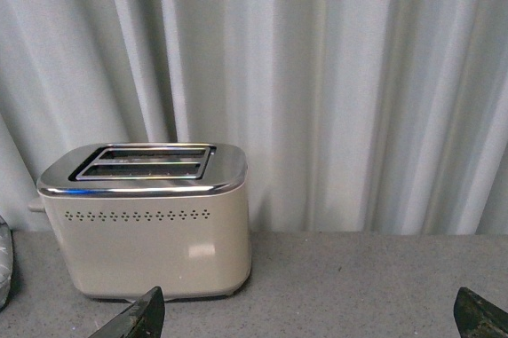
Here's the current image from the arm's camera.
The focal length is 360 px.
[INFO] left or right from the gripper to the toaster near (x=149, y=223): left
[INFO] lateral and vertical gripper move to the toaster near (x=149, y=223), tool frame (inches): left 6, down 6
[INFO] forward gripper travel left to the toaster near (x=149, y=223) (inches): 11
